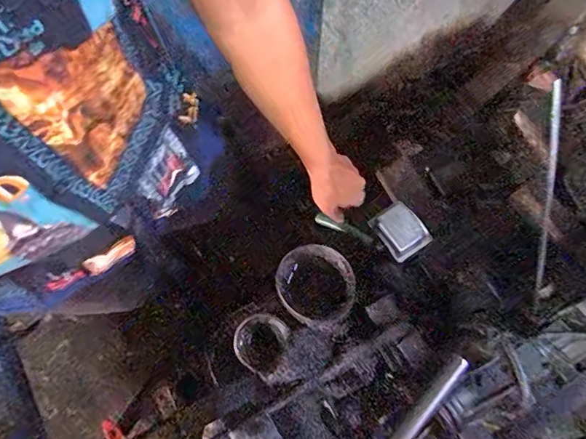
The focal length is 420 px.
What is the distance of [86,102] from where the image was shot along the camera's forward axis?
29.2 centimetres

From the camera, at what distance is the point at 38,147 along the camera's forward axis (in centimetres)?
27.5

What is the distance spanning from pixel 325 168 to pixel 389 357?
0.917ft

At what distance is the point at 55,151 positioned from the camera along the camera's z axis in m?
0.289

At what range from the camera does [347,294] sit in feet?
2.078

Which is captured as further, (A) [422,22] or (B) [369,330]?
(A) [422,22]

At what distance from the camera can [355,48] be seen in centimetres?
110.9

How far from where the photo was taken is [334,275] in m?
0.646

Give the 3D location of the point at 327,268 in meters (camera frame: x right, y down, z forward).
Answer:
(0.054, 0.076, 0.651)

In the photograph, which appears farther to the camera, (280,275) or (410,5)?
(410,5)

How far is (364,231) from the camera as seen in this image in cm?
69.9

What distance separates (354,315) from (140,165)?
37.6cm

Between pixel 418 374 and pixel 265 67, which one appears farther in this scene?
pixel 418 374

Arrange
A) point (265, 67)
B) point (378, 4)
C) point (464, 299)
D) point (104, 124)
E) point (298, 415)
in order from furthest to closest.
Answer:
point (378, 4) → point (464, 299) → point (298, 415) → point (265, 67) → point (104, 124)

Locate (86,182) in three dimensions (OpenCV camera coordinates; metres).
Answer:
(-0.160, -0.028, 0.335)

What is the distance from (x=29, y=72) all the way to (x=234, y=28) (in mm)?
192

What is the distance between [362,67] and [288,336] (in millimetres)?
863

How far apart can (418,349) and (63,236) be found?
464 millimetres

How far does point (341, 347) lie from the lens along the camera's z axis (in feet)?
1.965

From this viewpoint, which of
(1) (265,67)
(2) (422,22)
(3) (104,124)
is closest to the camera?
(3) (104,124)

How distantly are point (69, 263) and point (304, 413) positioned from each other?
34.5 centimetres

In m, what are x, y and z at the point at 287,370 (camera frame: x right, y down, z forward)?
(-0.007, 0.212, 0.591)

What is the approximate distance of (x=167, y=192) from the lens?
49.7 centimetres
